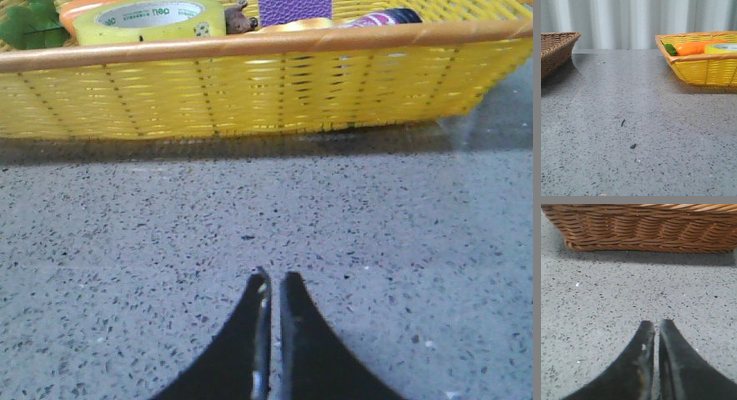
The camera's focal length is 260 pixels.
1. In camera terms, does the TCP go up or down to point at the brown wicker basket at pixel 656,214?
Up.
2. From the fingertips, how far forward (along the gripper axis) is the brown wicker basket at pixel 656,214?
~0.115 m.
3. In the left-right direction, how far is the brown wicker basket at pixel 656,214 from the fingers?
Right by 0.002 m.
